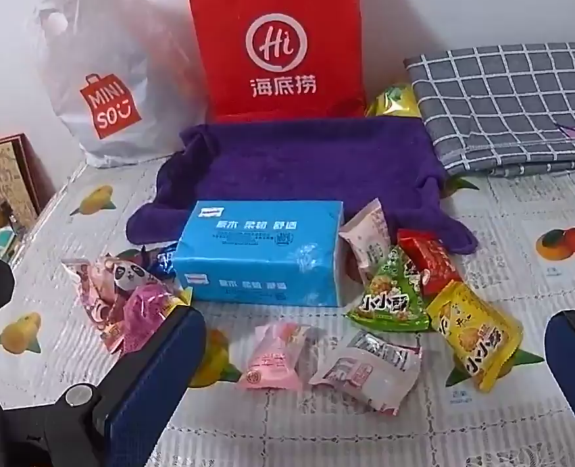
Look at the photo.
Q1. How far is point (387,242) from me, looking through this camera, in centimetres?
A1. around 37.2 centimetres

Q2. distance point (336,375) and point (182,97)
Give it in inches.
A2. around 18.2 inches

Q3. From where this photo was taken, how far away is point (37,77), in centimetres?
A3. around 70.5 centimetres

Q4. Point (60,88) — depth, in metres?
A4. around 0.547 metres

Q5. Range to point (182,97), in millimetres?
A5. around 576 millimetres

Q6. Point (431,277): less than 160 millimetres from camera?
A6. no

